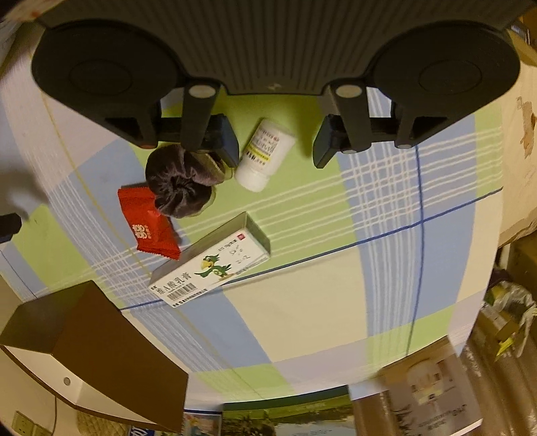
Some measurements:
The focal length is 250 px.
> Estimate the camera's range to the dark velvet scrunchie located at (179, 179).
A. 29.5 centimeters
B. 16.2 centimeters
B.
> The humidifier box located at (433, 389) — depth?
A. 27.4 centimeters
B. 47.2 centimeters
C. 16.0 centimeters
A.
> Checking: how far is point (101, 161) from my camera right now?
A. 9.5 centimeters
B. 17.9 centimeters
B.
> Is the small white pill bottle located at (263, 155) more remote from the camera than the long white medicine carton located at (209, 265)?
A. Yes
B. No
B.
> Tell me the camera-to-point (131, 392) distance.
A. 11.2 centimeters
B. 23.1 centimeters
B.
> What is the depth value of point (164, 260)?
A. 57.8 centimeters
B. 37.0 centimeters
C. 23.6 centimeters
C.
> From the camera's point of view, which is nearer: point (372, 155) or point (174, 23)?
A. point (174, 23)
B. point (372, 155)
A.
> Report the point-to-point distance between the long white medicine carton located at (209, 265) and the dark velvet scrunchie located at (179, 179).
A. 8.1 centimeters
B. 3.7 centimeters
A.
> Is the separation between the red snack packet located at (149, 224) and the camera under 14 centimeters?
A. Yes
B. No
B.
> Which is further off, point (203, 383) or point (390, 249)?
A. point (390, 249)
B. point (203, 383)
B.
